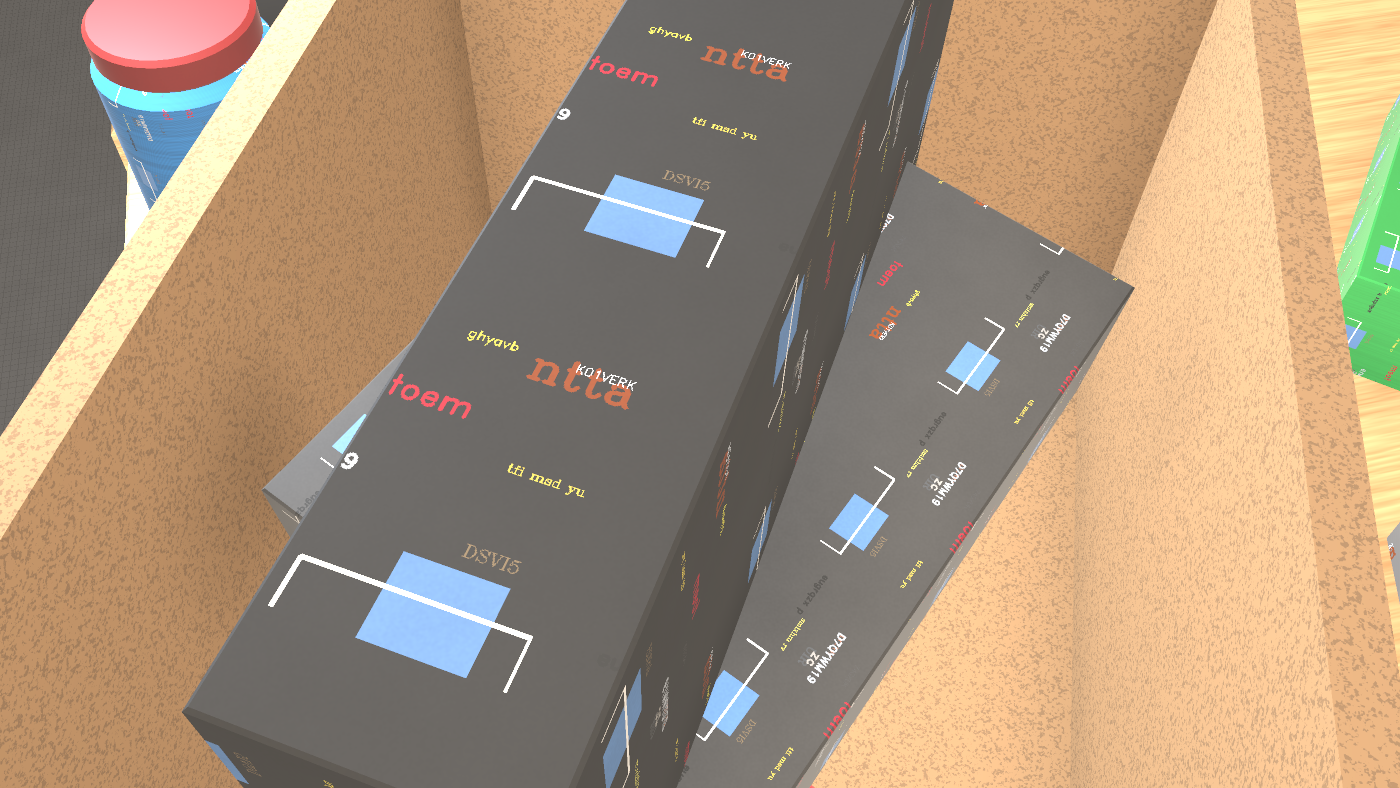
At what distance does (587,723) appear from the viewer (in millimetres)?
185

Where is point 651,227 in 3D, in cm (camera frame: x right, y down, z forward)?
(-0.9, -3.1, 23.9)

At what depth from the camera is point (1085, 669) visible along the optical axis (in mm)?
472

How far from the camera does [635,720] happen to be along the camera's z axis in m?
0.21

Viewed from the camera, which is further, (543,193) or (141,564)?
(141,564)

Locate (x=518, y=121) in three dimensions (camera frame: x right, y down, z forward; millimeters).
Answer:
(-76, -114, 541)

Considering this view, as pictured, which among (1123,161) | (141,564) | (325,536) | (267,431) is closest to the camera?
(325,536)

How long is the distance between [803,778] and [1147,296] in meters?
0.24

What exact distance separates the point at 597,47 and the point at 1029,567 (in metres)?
0.33

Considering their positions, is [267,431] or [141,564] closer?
[141,564]

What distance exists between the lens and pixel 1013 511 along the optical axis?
539 millimetres

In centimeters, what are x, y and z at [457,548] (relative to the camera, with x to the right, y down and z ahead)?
(-3.8, 2.4, 20.0)

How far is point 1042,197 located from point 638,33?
0.29 meters

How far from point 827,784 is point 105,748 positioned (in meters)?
0.24

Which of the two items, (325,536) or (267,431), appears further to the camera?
(267,431)

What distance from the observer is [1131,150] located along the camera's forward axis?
49.2 centimetres

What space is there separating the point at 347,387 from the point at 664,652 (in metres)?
0.26

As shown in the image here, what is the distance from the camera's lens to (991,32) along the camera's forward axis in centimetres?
46.4

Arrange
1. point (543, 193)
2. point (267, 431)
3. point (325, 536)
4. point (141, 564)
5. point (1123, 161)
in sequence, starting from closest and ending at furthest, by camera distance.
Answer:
point (325, 536)
point (543, 193)
point (141, 564)
point (267, 431)
point (1123, 161)

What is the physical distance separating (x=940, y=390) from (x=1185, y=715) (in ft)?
0.36

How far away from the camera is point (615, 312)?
22.8cm

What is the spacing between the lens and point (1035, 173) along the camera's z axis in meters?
0.51

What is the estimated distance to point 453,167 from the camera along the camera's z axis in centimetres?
52.3
